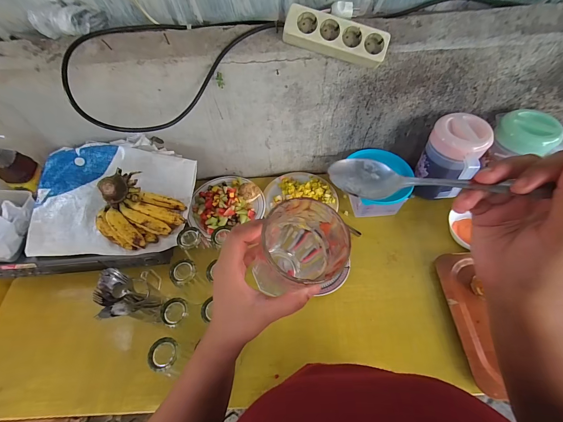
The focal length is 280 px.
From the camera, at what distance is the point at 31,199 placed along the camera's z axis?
67.5 cm

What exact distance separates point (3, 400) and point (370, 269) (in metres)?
0.854

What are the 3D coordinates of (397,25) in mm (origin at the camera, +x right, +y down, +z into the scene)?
(234, -375, 556)

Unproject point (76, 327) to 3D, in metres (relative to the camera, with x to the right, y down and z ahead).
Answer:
(-0.483, 0.275, 0.648)

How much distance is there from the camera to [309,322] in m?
0.635

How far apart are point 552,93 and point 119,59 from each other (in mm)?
1014

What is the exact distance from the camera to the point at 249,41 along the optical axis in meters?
0.555

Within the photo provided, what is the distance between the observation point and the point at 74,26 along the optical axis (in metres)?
0.529

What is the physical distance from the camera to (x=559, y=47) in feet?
1.928

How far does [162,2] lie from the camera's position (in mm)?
551

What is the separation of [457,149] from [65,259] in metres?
0.976

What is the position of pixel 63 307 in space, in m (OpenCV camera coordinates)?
(-0.534, 0.238, 0.674)

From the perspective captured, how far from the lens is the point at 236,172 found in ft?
2.890

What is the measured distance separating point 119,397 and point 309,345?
41.6 centimetres

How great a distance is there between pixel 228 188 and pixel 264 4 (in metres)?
0.437

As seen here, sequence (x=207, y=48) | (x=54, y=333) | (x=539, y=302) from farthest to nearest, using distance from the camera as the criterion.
1. (x=54, y=333)
2. (x=207, y=48)
3. (x=539, y=302)

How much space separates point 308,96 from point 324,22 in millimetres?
157

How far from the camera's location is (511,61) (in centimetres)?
61.3

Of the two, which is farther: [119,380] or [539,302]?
[119,380]

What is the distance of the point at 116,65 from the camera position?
55.7cm

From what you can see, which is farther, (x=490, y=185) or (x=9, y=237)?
(x=9, y=237)

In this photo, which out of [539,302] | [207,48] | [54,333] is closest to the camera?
[539,302]

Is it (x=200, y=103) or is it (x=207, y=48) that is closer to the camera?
(x=207, y=48)
